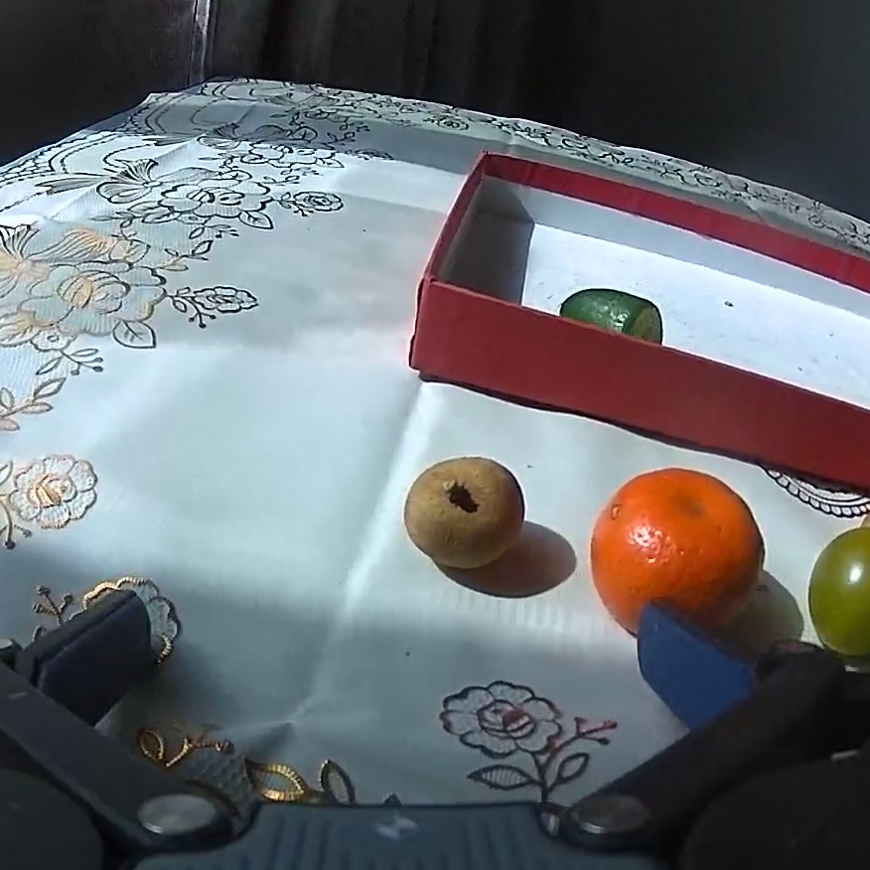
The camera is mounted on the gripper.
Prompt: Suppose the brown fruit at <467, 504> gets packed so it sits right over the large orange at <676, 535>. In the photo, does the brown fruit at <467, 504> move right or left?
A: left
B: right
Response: B

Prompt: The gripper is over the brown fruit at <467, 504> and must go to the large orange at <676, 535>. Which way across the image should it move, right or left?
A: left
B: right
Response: B

